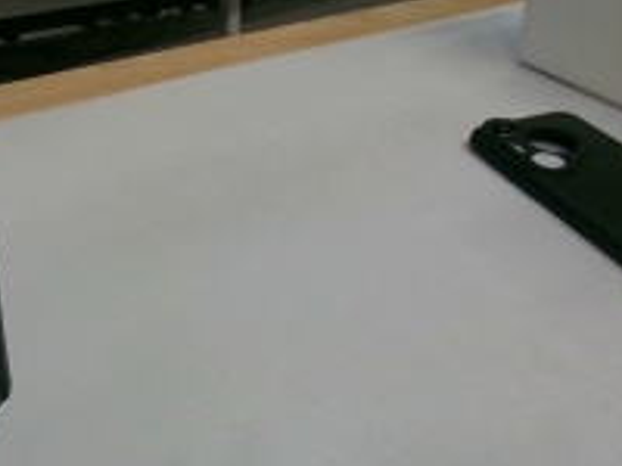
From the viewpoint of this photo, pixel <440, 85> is 469 mm away.
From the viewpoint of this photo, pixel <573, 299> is 295 mm away.
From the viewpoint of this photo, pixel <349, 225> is 330 mm away.
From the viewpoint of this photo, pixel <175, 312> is 273 mm away.
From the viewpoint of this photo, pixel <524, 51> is 494 mm away.
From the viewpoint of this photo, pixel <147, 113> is 412 mm away.
